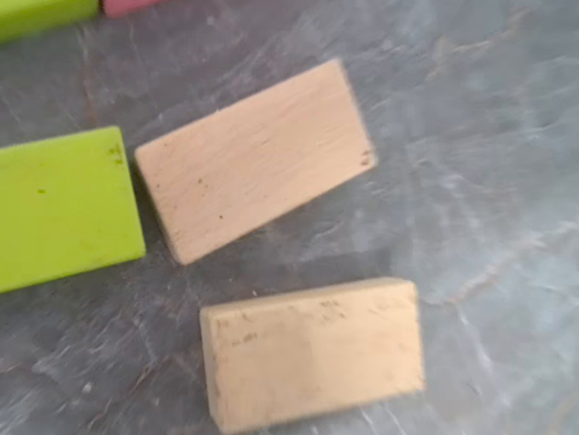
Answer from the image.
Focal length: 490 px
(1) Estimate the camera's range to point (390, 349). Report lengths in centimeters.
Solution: Around 13.9 centimeters.
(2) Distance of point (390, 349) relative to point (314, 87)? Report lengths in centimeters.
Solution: Around 7.0 centimeters.
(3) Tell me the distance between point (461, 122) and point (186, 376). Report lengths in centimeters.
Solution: Around 11.3 centimeters.
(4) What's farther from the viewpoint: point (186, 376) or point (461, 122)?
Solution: Point (461, 122).
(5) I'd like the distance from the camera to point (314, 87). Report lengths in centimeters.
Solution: Around 13.0 centimeters.
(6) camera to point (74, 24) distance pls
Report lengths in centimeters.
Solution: Around 12.0 centimeters.
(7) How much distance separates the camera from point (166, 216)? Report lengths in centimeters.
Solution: Around 11.5 centimeters.
